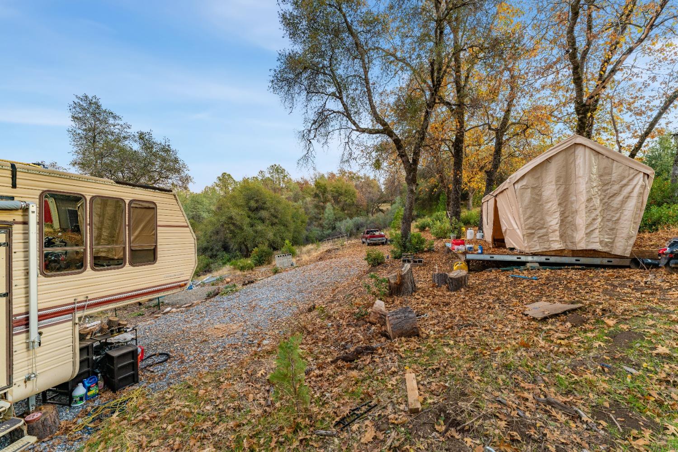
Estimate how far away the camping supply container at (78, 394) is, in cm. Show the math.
Edge pixels: (80, 382), (78, 406)
True size ~ 33.3 cm
Size in pixels = sqrt((80 - 78)**2 + (406 - 382)**2) = 24 px
Focal length ~ 260 px
Distance from the camera = focal length * true size / size in pixels = 260 * 33.3 / 24 = 360.8 cm
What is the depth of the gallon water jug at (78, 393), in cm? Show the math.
Edge pixels: (80, 382), (78, 406)
True size ~ 33.3 cm
Size in pixels = sqrt((80 - 78)**2 + (406 - 382)**2) = 24 px
Distance from the camera = focal length * true size / size in pixels = 260 * 33.3 / 24 = 360.8 cm
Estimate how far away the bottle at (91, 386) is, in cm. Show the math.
Edge pixels: (90, 375), (90, 399)
True size ~ 34.6 cm
Size in pixels = 399 - 375 = 24 px
Distance from the camera = focal length * true size / size in pixels = 260 * 34.6 / 24 = 374.8 cm
